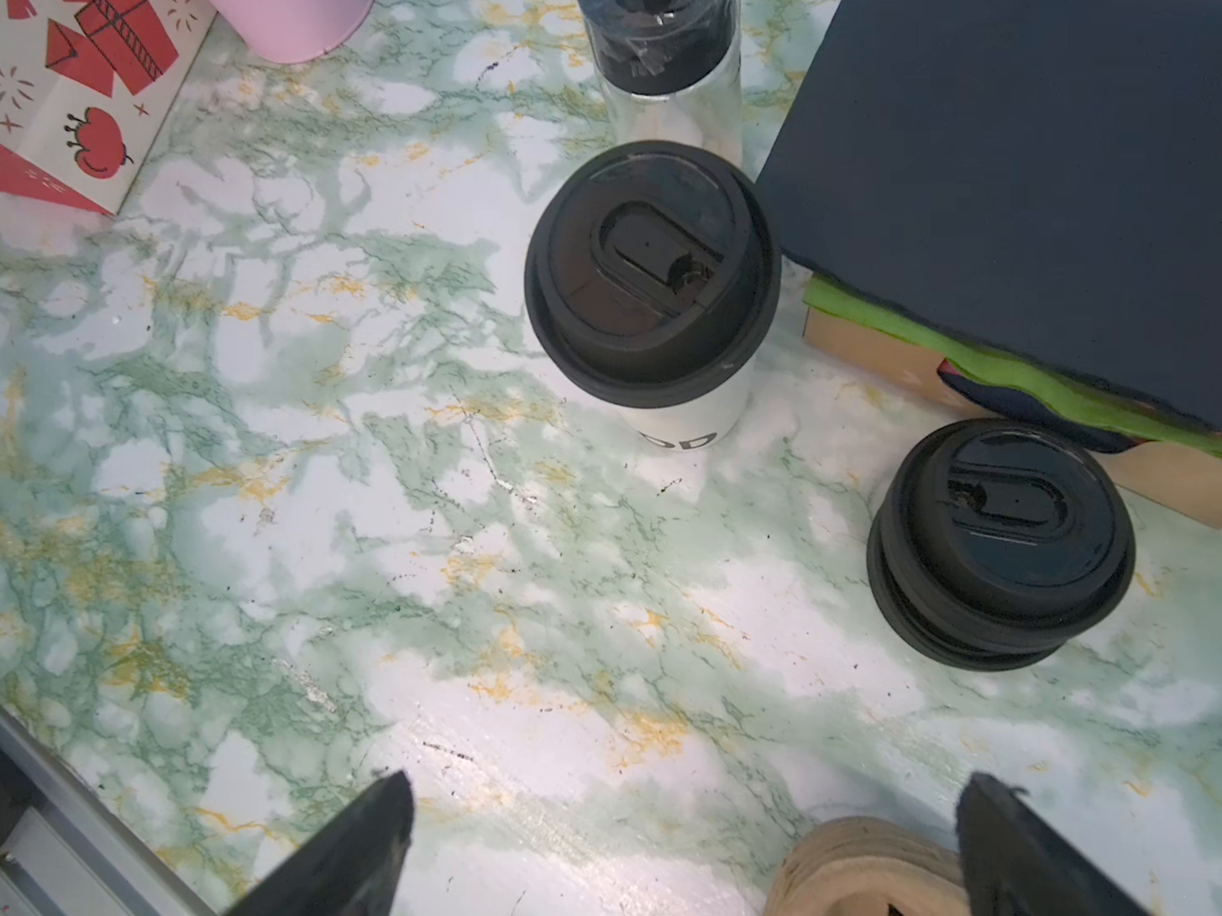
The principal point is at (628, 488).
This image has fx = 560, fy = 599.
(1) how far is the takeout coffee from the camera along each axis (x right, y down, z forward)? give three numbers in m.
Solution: (-0.008, -0.059, 0.176)
